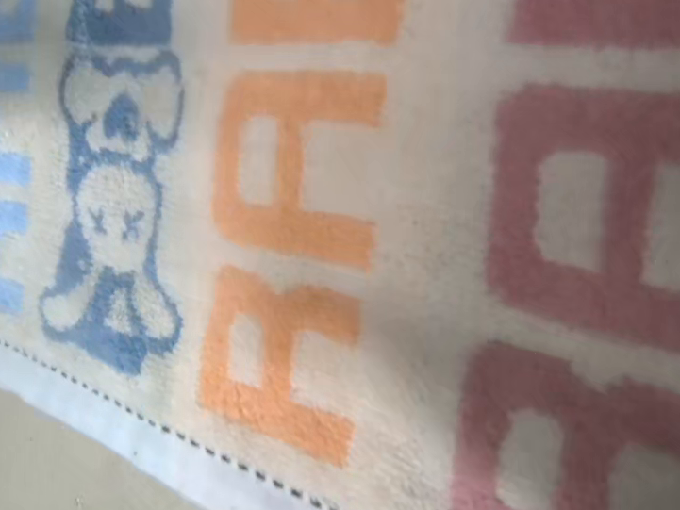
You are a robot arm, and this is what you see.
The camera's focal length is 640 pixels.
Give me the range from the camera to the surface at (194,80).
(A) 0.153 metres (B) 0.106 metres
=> A
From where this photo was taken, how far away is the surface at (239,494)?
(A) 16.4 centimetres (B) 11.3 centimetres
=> A
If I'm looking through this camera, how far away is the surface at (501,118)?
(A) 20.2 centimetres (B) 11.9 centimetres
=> B
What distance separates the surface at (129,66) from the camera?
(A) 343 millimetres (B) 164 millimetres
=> B
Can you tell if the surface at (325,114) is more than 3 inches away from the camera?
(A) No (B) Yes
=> B
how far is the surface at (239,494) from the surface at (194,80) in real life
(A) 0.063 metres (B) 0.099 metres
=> B
